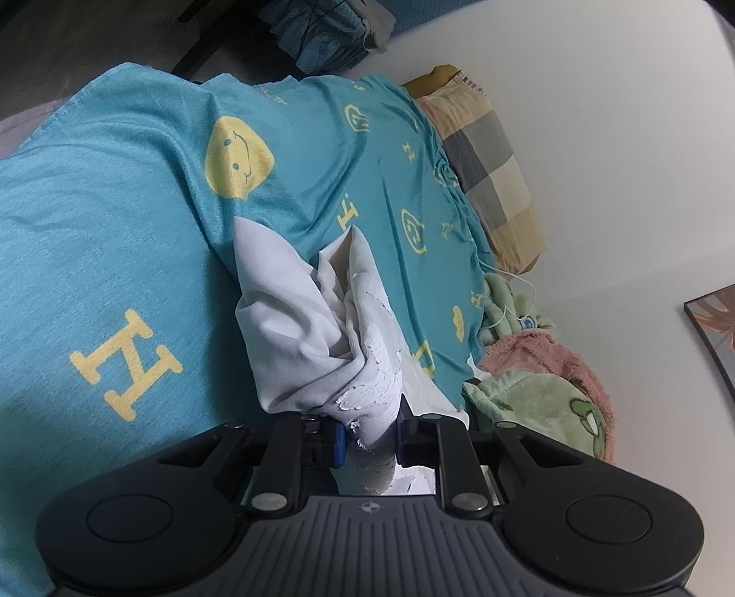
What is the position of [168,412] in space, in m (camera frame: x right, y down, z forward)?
(-0.104, 0.047, 0.154)

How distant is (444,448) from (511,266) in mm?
1184

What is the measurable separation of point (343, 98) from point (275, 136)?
10.20 inches

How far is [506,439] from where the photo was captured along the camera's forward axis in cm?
8.6

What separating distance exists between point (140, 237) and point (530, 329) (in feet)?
2.72

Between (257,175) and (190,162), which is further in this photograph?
(257,175)

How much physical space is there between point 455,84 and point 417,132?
0.38 meters

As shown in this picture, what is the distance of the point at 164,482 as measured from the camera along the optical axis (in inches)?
2.35

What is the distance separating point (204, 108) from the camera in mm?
206

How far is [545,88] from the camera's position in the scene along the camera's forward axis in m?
0.95

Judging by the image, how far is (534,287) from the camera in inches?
57.36

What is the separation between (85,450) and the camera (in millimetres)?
109

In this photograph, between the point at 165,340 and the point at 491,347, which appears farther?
the point at 491,347

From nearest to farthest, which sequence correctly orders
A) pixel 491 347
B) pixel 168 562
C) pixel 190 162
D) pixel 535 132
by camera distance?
pixel 168 562 < pixel 190 162 < pixel 491 347 < pixel 535 132

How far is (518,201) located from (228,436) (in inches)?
47.71

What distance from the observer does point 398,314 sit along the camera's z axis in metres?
0.43

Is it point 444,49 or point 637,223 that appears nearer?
point 444,49

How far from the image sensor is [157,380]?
15.4cm

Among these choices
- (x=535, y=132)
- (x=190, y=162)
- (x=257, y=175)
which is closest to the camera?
(x=190, y=162)

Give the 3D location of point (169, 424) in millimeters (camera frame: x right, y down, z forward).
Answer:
(-104, 53, 152)

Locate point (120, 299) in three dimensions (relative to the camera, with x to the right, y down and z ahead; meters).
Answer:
(-0.130, -0.012, 0.146)

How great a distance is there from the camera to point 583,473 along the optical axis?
62mm

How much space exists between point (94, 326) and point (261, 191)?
16.2cm
